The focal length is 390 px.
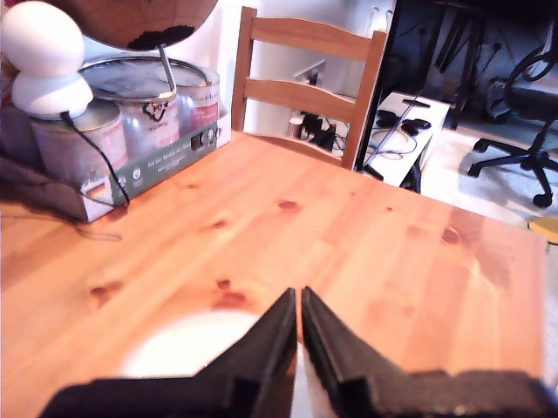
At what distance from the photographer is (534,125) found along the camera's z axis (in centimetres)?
296.7

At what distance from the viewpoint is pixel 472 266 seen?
0.513m

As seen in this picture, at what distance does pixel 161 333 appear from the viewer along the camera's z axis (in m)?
0.385

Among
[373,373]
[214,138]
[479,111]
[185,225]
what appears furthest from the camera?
[479,111]

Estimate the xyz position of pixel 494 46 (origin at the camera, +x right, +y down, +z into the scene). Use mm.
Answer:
(1375, -1138, 2642)

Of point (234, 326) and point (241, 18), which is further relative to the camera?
point (241, 18)

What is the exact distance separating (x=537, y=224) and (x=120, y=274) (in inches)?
85.63

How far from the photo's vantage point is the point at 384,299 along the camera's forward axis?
1.481 ft

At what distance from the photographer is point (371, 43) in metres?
0.829

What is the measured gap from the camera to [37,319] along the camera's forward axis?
0.383 meters

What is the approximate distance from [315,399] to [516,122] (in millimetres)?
3435

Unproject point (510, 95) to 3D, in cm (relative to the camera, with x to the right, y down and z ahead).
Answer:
(129.0, -70.8, 230.5)

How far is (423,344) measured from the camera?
407 mm

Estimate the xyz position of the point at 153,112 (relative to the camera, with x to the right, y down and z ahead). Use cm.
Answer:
(-18.0, -13.9, 52.8)

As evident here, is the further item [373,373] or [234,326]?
[234,326]

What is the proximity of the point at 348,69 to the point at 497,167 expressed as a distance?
127.4cm

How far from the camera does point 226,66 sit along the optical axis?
99.9 centimetres

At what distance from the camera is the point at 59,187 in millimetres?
483

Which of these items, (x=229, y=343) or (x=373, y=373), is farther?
(x=229, y=343)

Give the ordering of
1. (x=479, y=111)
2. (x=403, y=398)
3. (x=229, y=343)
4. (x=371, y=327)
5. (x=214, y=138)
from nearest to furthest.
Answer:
(x=403, y=398), (x=229, y=343), (x=371, y=327), (x=214, y=138), (x=479, y=111)

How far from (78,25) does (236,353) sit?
1.614 feet

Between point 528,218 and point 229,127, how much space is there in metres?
1.950

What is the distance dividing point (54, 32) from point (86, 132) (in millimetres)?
105
